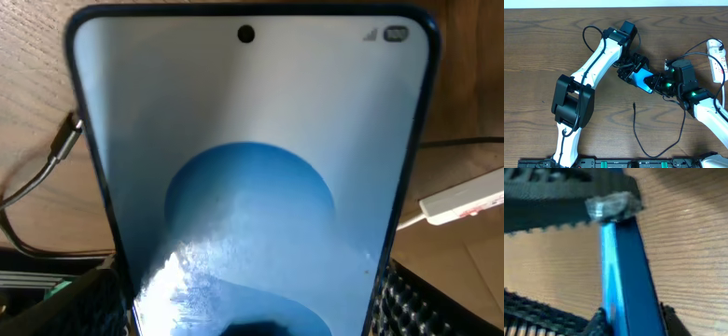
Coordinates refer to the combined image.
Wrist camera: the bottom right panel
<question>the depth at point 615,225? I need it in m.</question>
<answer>0.084 m</answer>
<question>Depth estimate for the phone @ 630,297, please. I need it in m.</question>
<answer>0.071 m</answer>
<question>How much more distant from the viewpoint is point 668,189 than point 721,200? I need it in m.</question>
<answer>0.032 m</answer>
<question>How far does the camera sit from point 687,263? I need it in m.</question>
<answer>0.212 m</answer>
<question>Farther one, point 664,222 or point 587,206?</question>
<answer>point 664,222</answer>
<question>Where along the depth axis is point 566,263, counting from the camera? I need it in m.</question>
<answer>0.357 m</answer>
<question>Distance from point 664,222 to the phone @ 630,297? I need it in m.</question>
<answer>0.158 m</answer>
